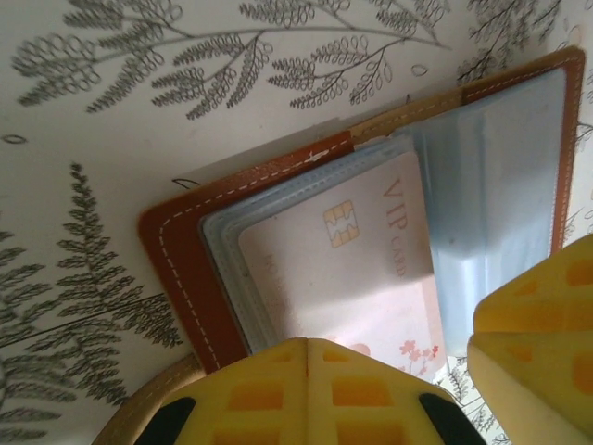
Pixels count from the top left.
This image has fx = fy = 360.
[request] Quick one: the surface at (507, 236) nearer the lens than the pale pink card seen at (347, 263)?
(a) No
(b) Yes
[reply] a
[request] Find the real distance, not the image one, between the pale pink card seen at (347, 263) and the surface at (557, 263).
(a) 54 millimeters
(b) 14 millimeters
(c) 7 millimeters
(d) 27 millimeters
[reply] a
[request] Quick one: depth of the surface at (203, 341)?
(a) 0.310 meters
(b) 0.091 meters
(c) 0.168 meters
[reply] b
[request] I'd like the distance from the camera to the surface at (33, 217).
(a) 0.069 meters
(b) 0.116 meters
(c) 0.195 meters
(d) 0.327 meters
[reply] a
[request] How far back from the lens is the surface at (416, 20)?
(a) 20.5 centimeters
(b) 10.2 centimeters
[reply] b
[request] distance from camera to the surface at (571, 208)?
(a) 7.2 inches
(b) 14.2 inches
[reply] a
